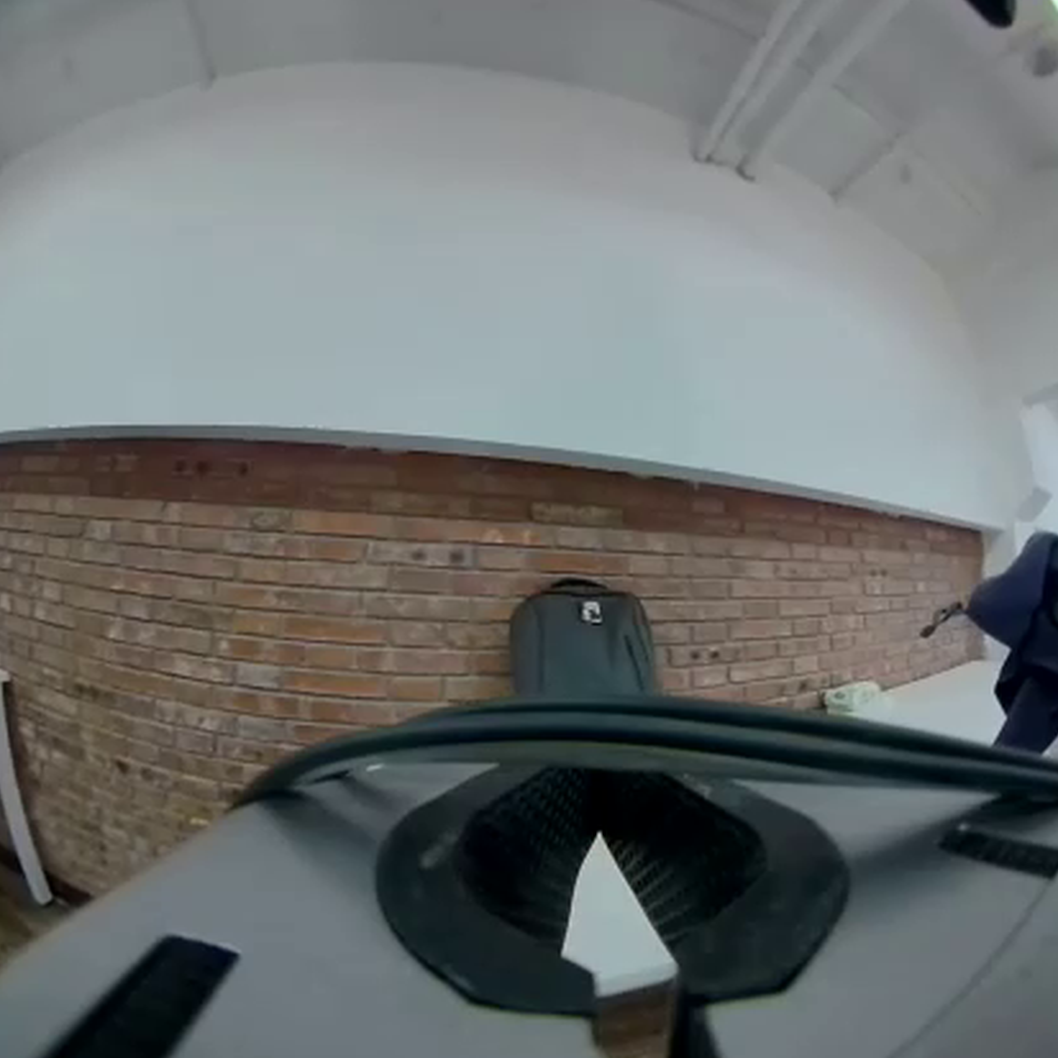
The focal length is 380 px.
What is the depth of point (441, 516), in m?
0.837
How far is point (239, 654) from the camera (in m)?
0.662
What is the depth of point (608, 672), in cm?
70.1
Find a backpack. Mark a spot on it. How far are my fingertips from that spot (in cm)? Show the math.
Where the fingertips would meet: pixel (611, 717), depth ≈ 11.0 cm
Backpack: pixel (582, 649), depth ≈ 71.7 cm
Ahead = object depth - fingertip depth = 71.7 - 11.0 = 60.7 cm
Right of the fingertips ≈ -1.2 cm
Down from the fingertips ≈ 15.5 cm
Total distance = √(ahead² + right² + down²) = √(60.7² + (-1.2)² + 15.5²) = 62.7 cm
